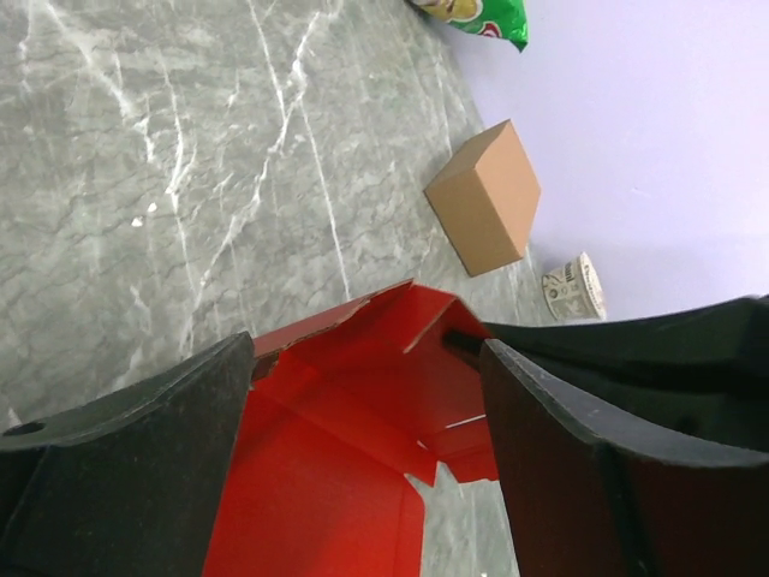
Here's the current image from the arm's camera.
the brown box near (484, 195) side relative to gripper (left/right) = Right.
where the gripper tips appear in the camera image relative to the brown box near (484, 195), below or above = Below.
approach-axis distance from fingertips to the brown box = 9.0 inches.
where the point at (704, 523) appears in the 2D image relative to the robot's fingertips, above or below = Below.
